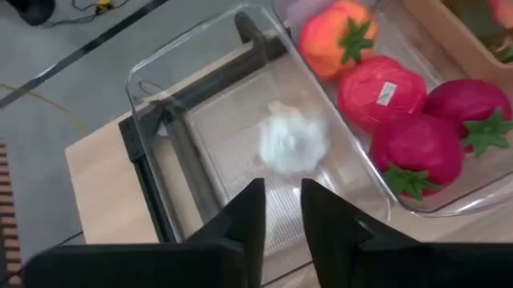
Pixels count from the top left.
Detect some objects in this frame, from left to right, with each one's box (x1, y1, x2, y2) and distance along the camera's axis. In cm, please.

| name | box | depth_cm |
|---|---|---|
| black metal frame | [119, 12, 287, 242] | 33.7 |
| clear plastic bin | [126, 5, 390, 286] | 35.0 |
| white garlic bulb | [259, 114, 329, 174] | 30.3 |
| clear plastic bin | [275, 0, 513, 217] | 30.6 |
| orange persimmon | [299, 0, 378, 79] | 25.3 |
| red round fruit | [338, 56, 427, 132] | 23.7 |
| red round fruit | [370, 114, 464, 200] | 19.0 |
| brown plastic box | [402, 0, 513, 93] | 27.0 |
| red round fruit | [424, 79, 513, 156] | 21.3 |

